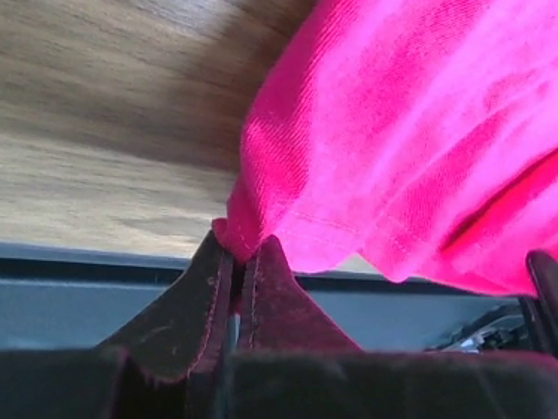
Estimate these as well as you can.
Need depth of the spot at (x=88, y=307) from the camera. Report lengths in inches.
8.3 in.

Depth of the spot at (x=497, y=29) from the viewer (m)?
0.142 m.

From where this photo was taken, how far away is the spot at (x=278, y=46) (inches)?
5.0 in.

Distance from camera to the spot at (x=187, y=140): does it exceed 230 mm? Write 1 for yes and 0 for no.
0

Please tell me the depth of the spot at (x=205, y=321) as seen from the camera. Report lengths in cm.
8.9 cm.

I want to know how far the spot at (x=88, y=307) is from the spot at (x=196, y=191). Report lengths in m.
0.074 m.

